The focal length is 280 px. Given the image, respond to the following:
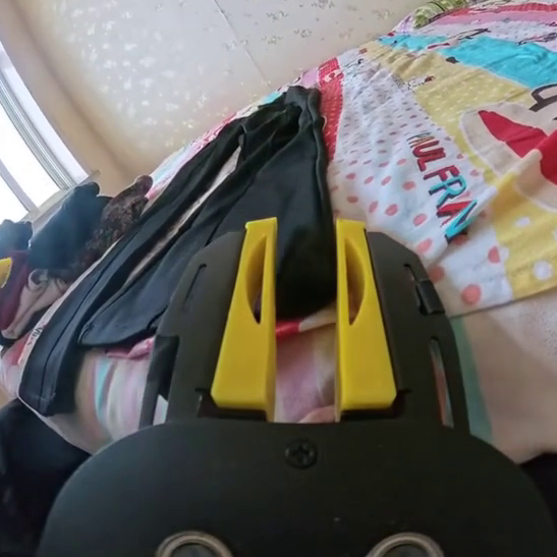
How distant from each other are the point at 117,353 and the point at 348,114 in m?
0.442

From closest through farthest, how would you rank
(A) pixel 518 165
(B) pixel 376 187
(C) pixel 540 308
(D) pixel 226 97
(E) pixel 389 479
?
(E) pixel 389 479 → (C) pixel 540 308 → (A) pixel 518 165 → (B) pixel 376 187 → (D) pixel 226 97

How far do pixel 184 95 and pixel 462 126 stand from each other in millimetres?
1987

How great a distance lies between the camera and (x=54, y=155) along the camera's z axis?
5.664ft

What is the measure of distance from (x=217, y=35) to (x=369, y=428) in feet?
6.520

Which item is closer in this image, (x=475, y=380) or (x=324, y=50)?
(x=475, y=380)

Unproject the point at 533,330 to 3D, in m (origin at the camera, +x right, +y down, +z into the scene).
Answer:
(0.097, 0.025, 0.083)

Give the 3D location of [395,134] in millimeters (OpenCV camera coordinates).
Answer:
(121, -146, 252)

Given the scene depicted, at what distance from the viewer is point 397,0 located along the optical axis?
0.980m

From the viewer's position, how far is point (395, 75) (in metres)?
0.418

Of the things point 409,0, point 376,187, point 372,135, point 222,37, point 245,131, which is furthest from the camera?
point 222,37

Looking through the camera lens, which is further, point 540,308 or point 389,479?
point 540,308

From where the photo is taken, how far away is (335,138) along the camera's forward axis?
0.338 metres

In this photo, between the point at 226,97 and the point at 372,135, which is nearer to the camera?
the point at 372,135

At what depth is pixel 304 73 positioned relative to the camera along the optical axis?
1.392 metres

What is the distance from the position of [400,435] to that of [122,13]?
238.6cm

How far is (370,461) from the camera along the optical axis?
4.8 cm

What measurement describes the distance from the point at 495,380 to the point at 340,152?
0.281 m

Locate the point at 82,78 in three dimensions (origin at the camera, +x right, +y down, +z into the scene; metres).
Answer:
(-1.598, -1.474, 1.579)

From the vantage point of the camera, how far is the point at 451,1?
763 millimetres

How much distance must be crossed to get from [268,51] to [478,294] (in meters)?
1.843

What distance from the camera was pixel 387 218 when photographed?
0.163m

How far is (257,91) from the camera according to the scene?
1.550 m
